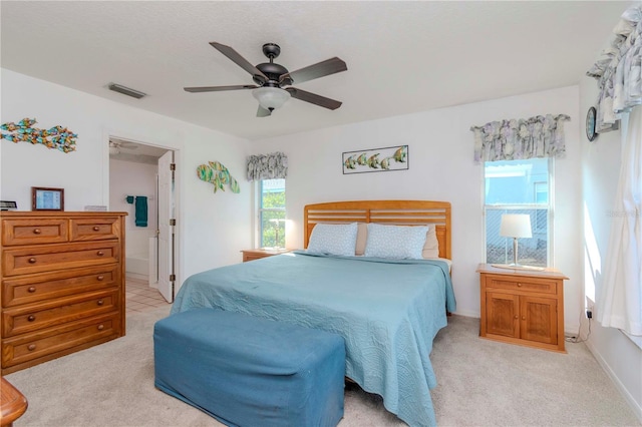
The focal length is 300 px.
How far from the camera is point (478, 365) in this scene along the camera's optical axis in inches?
90.5

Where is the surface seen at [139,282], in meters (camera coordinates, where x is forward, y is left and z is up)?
(5.32, 3.21, -1.22)

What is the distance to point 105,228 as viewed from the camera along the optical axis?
2818 millimetres

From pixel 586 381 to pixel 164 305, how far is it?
4.31 meters

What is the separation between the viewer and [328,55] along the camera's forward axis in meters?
2.34

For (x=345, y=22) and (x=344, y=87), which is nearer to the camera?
(x=345, y=22)

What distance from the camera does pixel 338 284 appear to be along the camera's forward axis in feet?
7.29

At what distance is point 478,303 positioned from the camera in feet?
11.0

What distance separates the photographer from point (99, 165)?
3.17 meters

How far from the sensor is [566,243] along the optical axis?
2992 millimetres

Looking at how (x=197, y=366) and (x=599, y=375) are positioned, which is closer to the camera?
(x=197, y=366)

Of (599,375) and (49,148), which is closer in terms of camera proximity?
(599,375)

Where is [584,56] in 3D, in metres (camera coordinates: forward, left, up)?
(2.40, -2.10, 1.25)

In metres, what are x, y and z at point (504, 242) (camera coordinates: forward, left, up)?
(3.30, -2.02, -0.31)

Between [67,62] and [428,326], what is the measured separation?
3481 mm

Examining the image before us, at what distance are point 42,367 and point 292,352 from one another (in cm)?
222

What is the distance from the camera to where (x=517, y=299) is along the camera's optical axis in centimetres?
269

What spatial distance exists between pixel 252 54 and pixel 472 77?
1.98m

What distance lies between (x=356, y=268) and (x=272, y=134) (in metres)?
2.89

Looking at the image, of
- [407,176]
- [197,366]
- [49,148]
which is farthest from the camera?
[407,176]

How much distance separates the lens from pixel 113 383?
6.84 feet

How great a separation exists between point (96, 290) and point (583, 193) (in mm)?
4617

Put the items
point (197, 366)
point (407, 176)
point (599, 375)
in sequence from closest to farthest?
point (197, 366) → point (599, 375) → point (407, 176)
